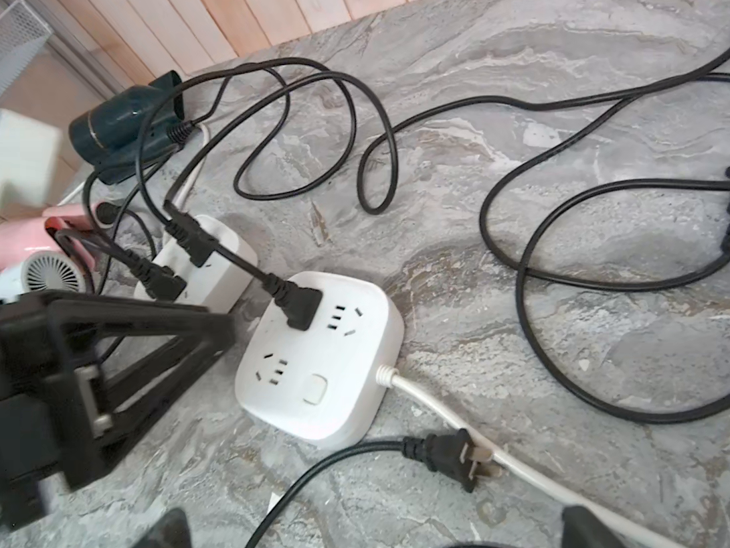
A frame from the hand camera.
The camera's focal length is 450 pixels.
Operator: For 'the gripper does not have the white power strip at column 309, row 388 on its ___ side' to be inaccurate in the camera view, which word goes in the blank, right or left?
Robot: left
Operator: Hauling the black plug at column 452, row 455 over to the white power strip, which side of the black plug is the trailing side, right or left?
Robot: right
